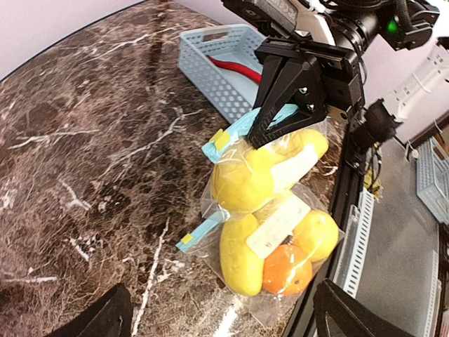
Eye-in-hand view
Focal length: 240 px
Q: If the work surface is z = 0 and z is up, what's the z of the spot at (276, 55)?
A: 9.3 inches
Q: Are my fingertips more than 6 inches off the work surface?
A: yes
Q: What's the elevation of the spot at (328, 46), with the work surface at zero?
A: 10.7 inches
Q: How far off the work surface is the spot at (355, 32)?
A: 11.2 inches
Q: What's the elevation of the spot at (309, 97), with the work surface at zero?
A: 9.0 inches
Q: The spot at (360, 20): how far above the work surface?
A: 11.6 inches
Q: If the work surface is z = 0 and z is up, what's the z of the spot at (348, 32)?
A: 11.1 inches
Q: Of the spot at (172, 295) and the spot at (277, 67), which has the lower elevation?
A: the spot at (172, 295)
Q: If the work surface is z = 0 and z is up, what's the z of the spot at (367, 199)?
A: 0.0 inches
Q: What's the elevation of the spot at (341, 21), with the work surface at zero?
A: 11.2 inches
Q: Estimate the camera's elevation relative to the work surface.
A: 13.2 inches
